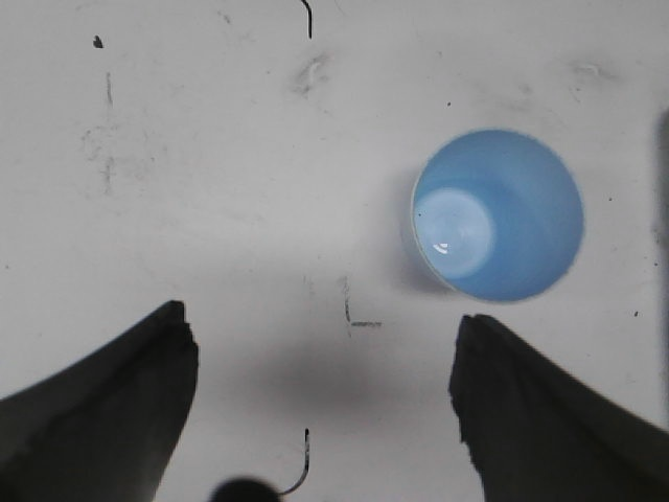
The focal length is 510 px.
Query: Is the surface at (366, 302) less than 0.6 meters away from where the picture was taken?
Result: Yes
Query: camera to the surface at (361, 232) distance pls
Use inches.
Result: 11.8 inches
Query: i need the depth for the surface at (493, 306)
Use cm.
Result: 29.8 centimeters
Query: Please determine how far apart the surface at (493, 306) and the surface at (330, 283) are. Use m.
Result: 0.095 meters
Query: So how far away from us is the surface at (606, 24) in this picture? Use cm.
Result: 32.3 centimeters
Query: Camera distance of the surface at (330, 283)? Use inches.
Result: 11.6 inches
